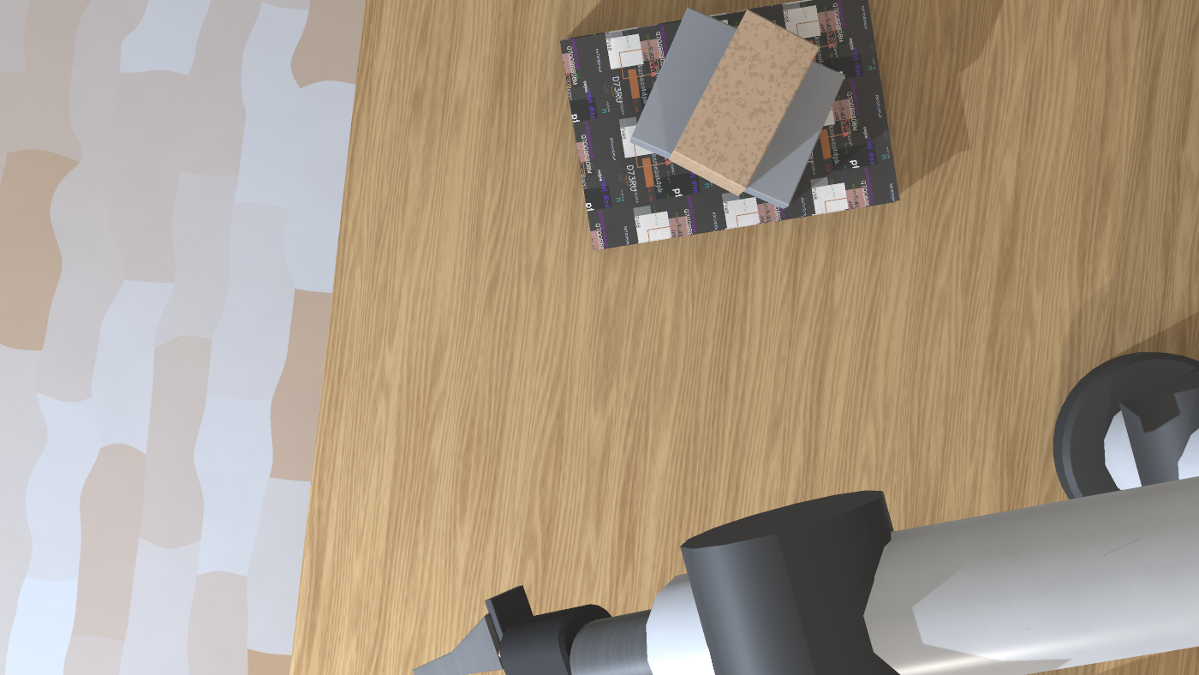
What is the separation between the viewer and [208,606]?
2.063m

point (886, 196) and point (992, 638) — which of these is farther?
point (886, 196)

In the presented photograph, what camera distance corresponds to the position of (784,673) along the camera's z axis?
2.929ft

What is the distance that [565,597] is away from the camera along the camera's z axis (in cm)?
136.2

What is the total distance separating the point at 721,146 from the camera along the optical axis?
1225mm

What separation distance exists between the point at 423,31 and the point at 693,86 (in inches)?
7.22

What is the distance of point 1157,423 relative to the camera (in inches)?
45.98

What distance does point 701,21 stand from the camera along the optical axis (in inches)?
51.00

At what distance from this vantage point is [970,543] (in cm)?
89.5

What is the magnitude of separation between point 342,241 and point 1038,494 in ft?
1.536

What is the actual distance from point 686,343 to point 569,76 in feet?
0.599

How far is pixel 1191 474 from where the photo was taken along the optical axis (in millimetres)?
1144

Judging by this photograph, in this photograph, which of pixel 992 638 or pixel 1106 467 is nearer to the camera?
pixel 992 638

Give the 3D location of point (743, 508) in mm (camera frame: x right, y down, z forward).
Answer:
(91, 108, 1361)

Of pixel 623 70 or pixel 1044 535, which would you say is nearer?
pixel 1044 535

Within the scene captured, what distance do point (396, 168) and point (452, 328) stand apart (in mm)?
107

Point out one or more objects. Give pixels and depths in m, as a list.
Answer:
- box [744,103]: 1.225 m

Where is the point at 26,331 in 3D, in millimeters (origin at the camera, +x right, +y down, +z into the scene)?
(-549, -5, 2060)
